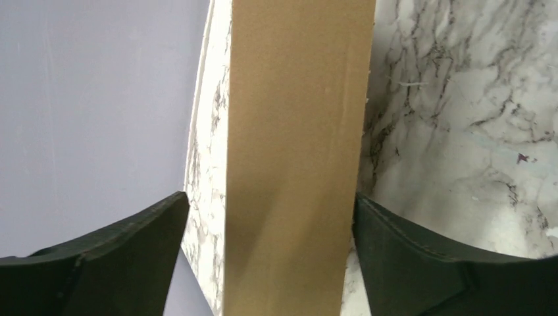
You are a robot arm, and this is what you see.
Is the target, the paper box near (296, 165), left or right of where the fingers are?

right

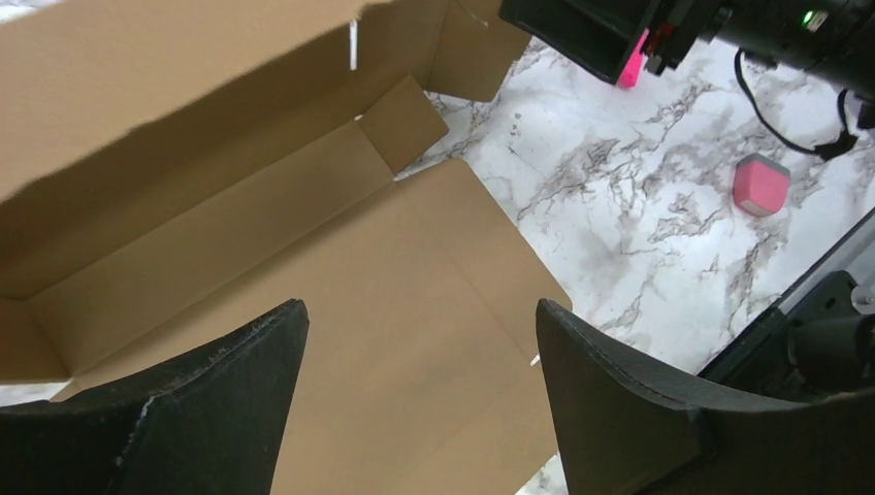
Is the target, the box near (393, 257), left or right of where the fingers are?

left

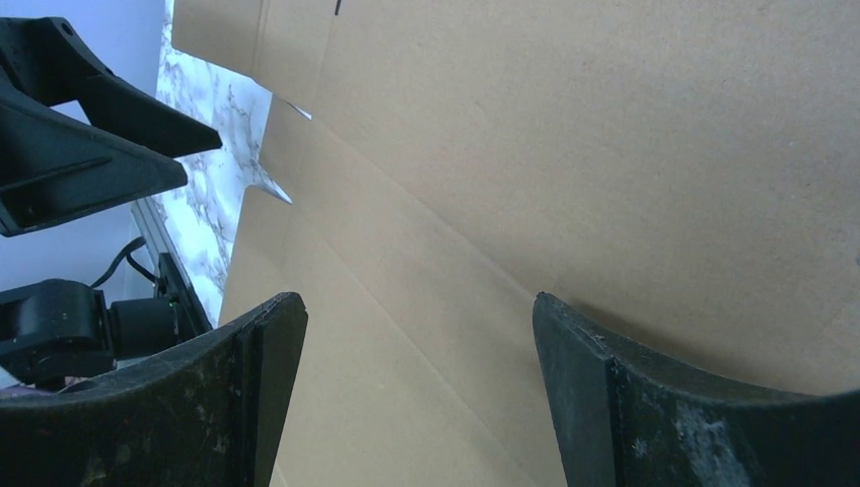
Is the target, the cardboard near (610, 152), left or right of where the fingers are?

right

